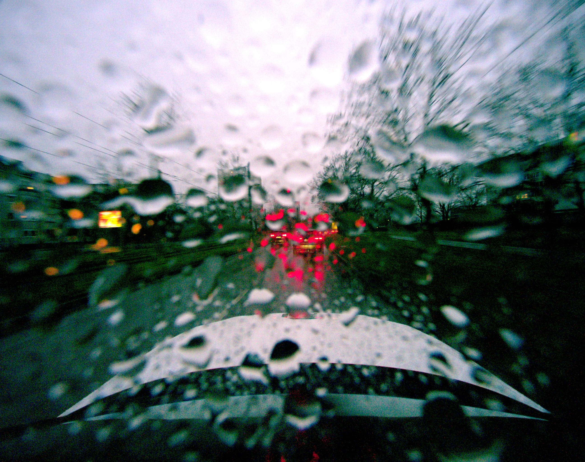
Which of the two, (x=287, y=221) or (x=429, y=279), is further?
(x=287, y=221)

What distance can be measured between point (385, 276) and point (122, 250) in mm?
20889

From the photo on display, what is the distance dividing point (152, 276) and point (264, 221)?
21889 millimetres

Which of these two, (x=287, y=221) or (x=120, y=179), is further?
(x=120, y=179)

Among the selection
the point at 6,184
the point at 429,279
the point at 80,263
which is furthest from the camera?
the point at 6,184

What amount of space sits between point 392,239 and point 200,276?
21757 mm

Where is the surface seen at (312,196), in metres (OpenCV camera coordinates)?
(2.17, -4.48, 30.14)

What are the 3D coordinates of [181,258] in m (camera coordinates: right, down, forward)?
(-6.17, 1.53, 11.75)

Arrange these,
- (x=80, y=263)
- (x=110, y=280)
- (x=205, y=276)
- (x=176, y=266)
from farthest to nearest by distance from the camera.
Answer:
(x=80, y=263), (x=176, y=266), (x=205, y=276), (x=110, y=280)

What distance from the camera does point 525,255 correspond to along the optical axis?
864cm

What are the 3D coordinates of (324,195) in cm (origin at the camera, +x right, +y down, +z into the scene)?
(399, -487, 3108)

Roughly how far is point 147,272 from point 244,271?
3166 mm

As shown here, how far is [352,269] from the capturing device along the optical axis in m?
8.23

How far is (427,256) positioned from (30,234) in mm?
59704

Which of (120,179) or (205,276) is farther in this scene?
(120,179)

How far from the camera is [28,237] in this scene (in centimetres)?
3810

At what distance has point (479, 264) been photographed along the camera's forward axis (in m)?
6.98

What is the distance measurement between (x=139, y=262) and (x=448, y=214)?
63946 mm

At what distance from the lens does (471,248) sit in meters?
11.7

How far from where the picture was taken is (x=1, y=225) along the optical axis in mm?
34979

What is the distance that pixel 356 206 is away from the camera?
2785 cm

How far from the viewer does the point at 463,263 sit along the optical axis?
23.6 ft

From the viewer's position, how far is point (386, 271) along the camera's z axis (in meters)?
6.68
